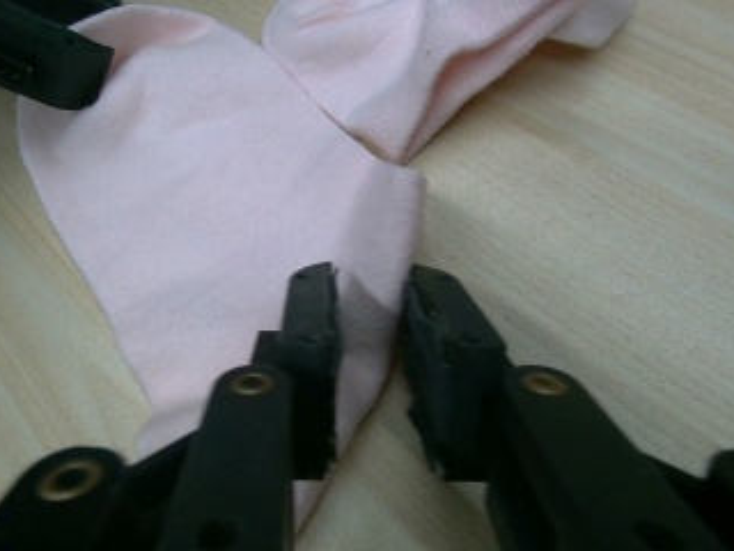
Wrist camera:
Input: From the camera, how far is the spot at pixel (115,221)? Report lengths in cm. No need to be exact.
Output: 14cm.
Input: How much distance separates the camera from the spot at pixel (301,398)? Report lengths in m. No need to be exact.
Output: 0.07m.
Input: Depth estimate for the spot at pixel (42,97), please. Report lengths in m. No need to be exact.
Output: 0.14m.
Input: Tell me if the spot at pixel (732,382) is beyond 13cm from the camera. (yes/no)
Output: No.
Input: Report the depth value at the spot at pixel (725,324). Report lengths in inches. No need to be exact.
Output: 4in.
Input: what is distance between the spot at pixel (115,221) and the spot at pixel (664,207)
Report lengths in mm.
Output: 141mm.
